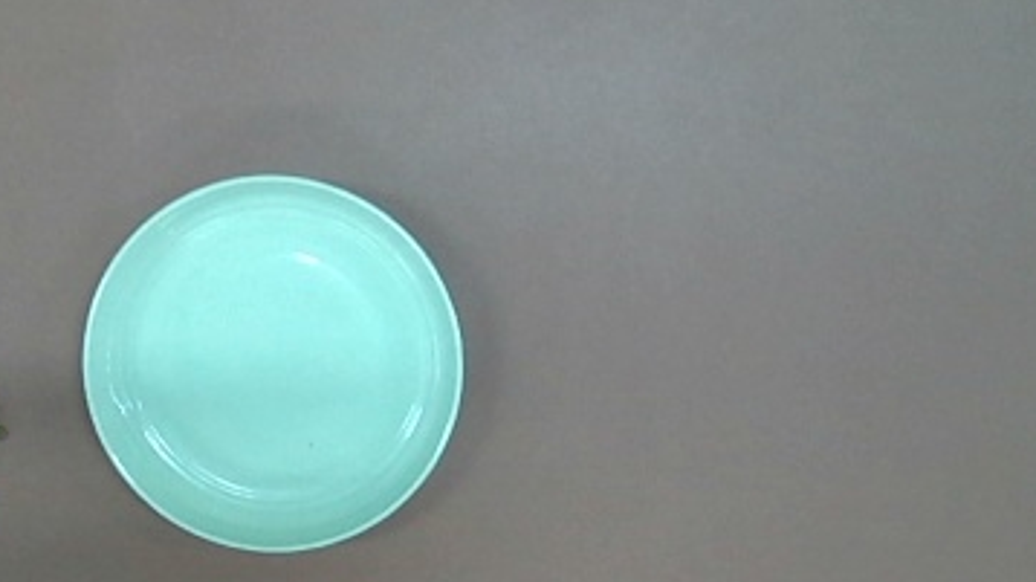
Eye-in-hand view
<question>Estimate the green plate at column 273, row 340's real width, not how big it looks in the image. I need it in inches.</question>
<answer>7.7 in.</answer>
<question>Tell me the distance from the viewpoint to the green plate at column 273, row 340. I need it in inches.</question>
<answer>23.7 in.</answer>
